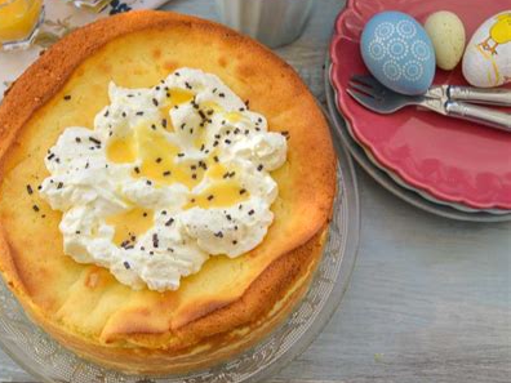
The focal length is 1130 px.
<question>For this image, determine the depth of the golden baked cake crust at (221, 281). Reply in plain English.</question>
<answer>29.3in or so.</answer>
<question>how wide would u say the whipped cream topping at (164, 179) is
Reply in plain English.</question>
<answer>About 6.3in.</answer>
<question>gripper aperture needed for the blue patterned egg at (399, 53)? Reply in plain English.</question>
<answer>About 1.9in, judging by the image.</answer>
